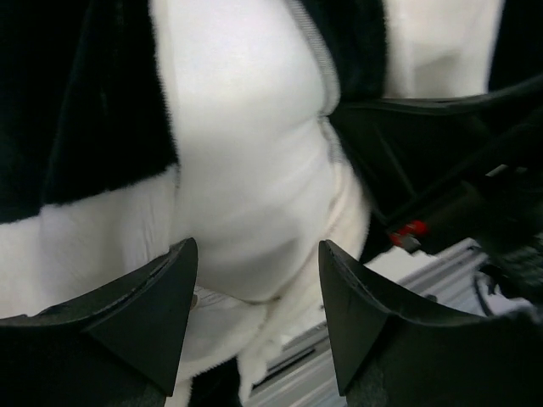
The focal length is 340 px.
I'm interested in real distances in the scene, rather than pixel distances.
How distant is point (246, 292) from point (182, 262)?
2.41 inches

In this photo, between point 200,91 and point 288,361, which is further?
point 288,361

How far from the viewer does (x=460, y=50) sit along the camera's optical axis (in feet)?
0.628

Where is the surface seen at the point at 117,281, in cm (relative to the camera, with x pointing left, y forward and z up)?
(4.3, 9.6, -2.2)

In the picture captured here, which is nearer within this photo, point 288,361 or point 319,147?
point 319,147

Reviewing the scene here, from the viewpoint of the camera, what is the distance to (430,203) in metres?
0.151

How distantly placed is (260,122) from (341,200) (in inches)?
2.67

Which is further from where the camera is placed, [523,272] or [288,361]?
[288,361]

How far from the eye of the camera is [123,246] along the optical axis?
137 millimetres

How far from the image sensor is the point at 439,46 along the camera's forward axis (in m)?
0.184

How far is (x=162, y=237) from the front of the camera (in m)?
0.140

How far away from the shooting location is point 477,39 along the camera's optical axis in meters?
0.194

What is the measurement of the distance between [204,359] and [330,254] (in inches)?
3.49

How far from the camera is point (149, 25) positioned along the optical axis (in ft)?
0.390

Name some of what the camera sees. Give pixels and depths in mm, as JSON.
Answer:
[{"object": "white pillow", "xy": [247, 153], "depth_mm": 149}]

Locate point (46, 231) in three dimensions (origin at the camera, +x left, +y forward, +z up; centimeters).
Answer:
(8.6, 12.8, -1.0)

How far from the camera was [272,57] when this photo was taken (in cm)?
14.3

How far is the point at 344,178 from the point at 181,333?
4.63 inches
